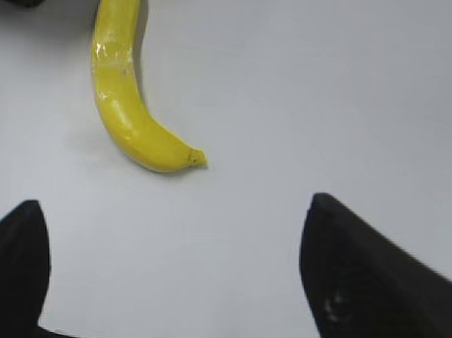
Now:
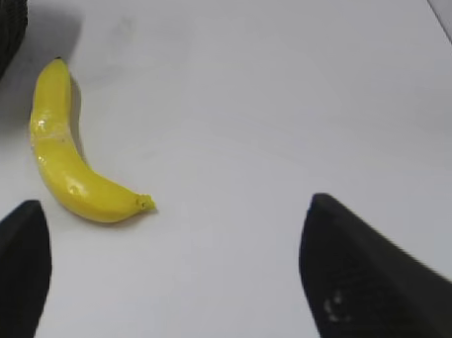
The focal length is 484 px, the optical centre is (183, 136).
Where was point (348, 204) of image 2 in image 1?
[401, 203]
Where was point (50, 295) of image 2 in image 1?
[92, 230]
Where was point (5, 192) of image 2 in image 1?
[58, 109]
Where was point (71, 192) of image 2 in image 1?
[125, 137]
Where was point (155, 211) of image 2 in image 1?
[206, 168]
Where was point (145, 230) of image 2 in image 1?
[191, 184]
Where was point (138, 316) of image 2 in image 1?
[170, 269]
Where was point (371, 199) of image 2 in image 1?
[426, 202]
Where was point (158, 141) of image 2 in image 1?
[222, 86]
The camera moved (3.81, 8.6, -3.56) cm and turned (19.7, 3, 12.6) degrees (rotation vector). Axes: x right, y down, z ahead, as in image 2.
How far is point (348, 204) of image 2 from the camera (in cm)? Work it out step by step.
Same point in image 1: (401, 203)
Lens distortion: small
Without the rotation = (401, 203) rotated by (-19.7, -3, -12.6) degrees = (419, 330)
Disparity in y = 330 - 204 = 126 px
Pixels from centre = 330 - 136 = 194 px
Depth = (focal length * move down - pixels from centre * move ahead) / disparity = (484 * 8.6 - 194 * (-3.56)) / 126 = (4162.4 - (-690.64)) / 126 = 4853.04 / 126 = 38.5 cm
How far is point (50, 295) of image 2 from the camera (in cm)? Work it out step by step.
Same point in image 1: (92, 230)
Lens distortion: small
Without the rotation = (92, 230) rotated by (-19.7, -3, -12.6) degrees = (97, 449)
Disparity in y = 449 - 295 = 154 px
Pixels from centre = 449 - 136 = 313 px
Depth = (focal length * move down - pixels from centre * move ahead) / disparity = (484 * 8.6 - 313 * (-3.56)) / 154 = (4162.4 - (-1114.28)) / 154 = 5276.68 / 154 = 34.3 cm
